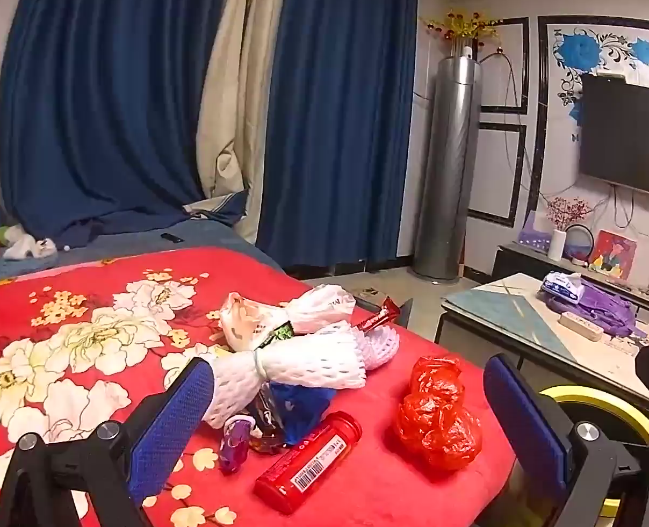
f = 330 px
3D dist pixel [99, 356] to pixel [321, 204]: 1.91 metres.
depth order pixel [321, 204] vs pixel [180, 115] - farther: Pixel [321, 204].
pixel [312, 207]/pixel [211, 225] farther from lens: Pixel [312, 207].
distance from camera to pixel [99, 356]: 0.30 metres.
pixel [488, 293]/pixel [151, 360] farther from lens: Pixel [488, 293].
